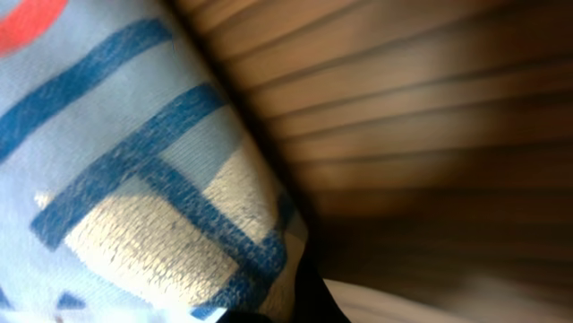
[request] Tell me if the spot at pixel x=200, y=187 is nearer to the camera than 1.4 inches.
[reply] Nope.
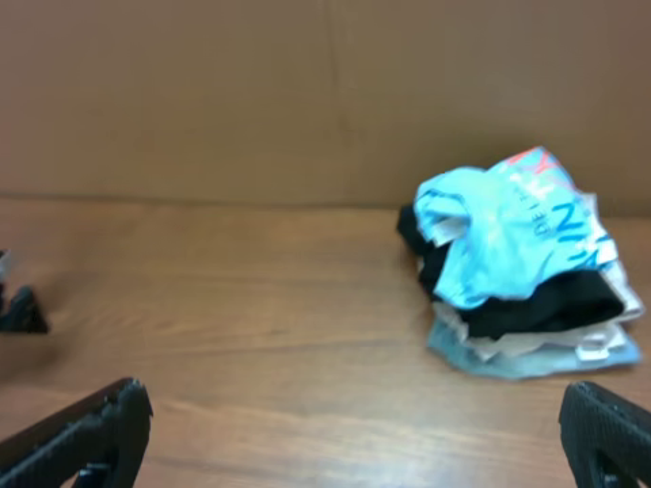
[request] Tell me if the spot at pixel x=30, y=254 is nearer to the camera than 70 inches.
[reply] Yep.
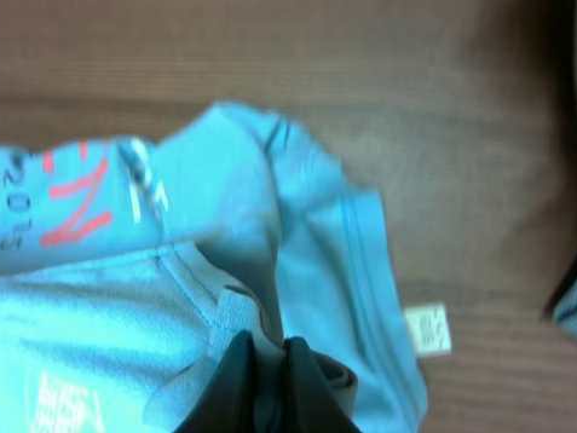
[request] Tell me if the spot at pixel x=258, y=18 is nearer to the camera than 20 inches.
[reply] Yep.
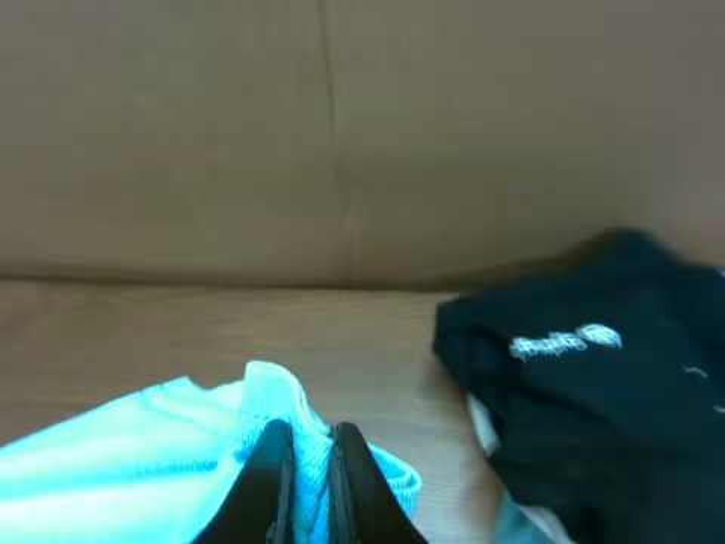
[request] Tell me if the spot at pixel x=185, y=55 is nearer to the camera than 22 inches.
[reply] Yep.
